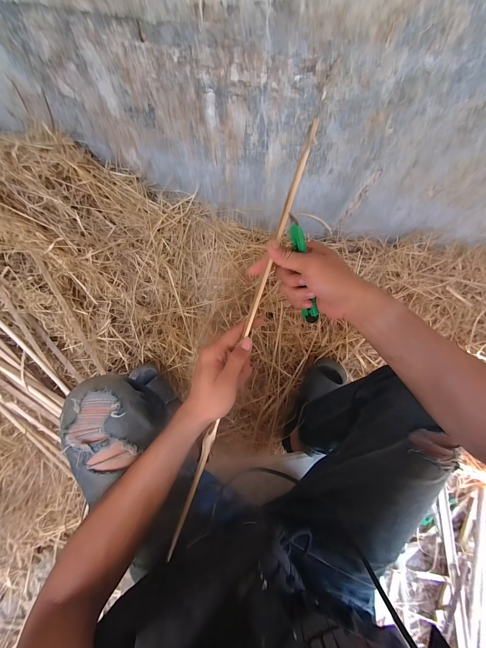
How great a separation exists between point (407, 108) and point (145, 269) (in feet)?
2.44

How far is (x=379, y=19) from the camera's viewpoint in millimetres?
372

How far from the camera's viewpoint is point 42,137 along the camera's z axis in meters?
0.61

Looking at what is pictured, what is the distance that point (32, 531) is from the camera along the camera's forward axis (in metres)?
0.67

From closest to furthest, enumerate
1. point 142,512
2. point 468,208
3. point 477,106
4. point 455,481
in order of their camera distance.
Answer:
point 142,512 < point 477,106 < point 468,208 < point 455,481

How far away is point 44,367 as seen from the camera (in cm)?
60.2

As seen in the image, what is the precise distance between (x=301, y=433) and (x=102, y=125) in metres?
0.97

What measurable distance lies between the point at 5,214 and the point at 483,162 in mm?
1054

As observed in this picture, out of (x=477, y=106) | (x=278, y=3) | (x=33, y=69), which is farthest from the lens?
(x=33, y=69)

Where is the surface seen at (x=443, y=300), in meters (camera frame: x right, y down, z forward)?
(0.643, -0.076, 0.765)

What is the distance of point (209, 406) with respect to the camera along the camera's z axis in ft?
0.98

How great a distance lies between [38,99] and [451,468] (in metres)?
1.12

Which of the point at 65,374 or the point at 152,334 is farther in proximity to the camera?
the point at 152,334

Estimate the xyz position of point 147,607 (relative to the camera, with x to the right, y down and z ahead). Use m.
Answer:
(-0.113, 0.338, 0.284)

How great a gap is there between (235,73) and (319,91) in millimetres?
169

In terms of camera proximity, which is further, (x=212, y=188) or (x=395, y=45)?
(x=212, y=188)

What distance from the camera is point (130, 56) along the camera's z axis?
477mm

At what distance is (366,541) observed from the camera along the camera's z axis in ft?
1.22

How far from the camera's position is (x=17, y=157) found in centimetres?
55.9

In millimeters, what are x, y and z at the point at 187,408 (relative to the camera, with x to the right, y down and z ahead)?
(-72, 109, 308)

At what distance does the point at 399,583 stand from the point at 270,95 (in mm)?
1315

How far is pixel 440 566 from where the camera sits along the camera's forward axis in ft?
2.29

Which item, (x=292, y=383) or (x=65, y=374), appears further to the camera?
(x=292, y=383)
